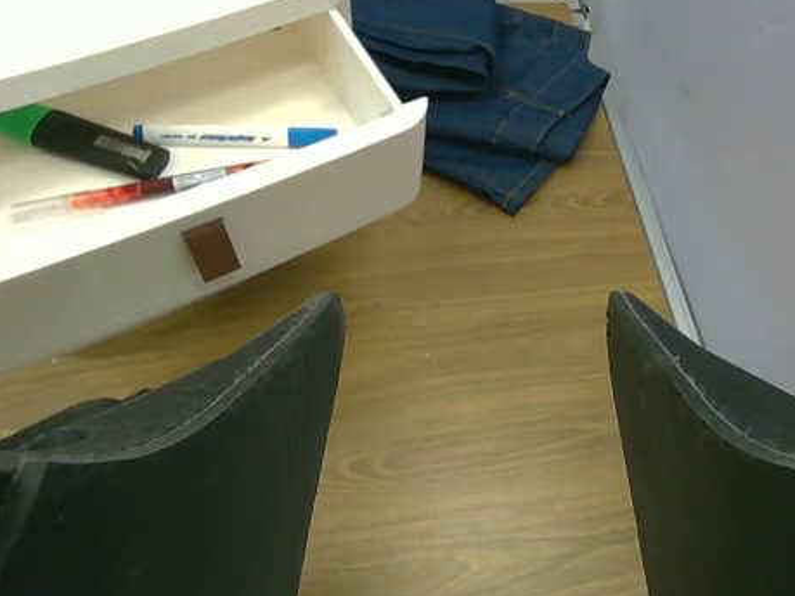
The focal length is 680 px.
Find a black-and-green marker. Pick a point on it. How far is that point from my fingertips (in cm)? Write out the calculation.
Where the fingertips would meet: at (472, 308), depth: about 14.9 cm
Black-and-green marker: at (80, 137), depth: about 39.6 cm
Ahead = object depth - fingertip depth = 39.6 - 14.9 = 24.7 cm
Right of the fingertips: about -24.1 cm
Down from the fingertips: about -6.7 cm
Distance = sqrt(ahead^2 + right^2 + down^2) = sqrt(24.7^2 + (-24.1)^2 + (-6.7)^2) = 35.2 cm
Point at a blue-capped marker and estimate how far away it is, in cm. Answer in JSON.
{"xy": [236, 137], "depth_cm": 42.3}
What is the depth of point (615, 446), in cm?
50.9
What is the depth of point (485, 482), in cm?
48.2
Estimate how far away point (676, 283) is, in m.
0.620
